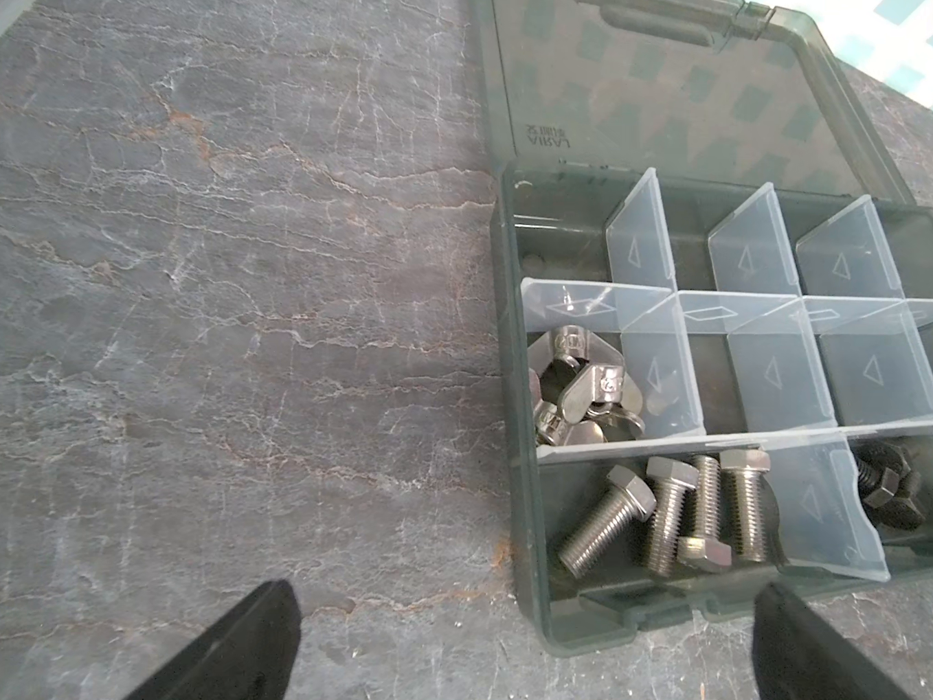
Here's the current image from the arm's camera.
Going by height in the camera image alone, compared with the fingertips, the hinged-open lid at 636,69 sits higher.
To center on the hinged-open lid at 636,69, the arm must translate right.
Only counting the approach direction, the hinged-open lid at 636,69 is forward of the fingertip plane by 319 millimeters.
